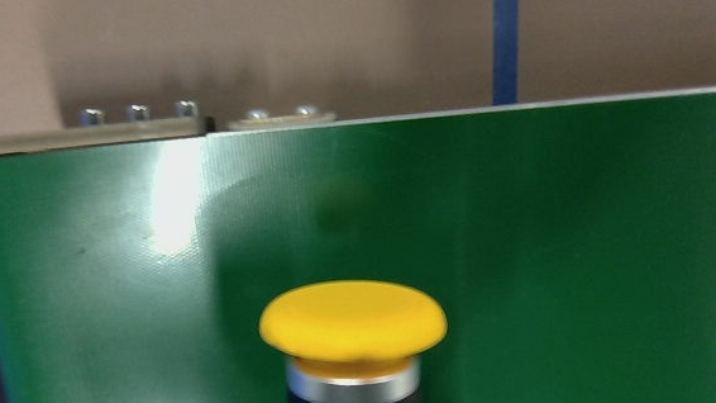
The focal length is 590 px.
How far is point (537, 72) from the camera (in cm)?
23.8
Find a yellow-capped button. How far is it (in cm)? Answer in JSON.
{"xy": [354, 321], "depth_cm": 13.6}
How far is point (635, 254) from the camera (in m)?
0.19
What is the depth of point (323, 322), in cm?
13.7
